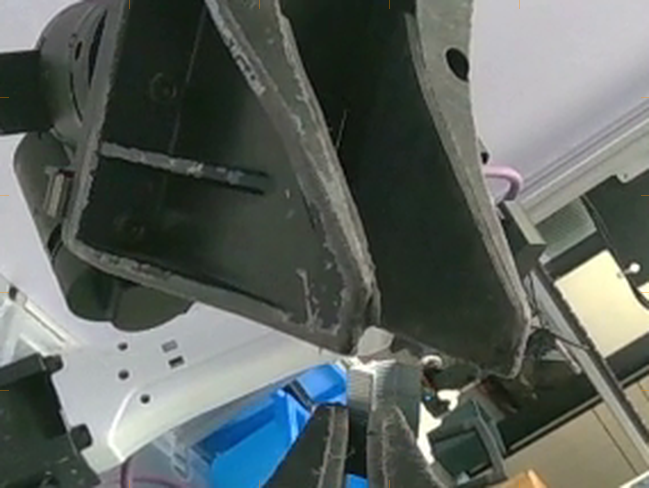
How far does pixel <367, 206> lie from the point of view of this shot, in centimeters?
20.2 cm
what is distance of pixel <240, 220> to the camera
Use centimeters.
17.1 cm
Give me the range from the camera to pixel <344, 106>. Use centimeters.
21.8 cm
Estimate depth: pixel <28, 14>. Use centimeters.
70.3 cm
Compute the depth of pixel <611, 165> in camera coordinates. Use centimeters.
83.8 cm
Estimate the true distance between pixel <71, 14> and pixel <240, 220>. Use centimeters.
15.3 cm
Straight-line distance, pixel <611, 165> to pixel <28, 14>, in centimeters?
52.8 cm
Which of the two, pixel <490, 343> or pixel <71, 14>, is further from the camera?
pixel <71, 14>
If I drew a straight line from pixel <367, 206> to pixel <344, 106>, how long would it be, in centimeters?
3.0 cm
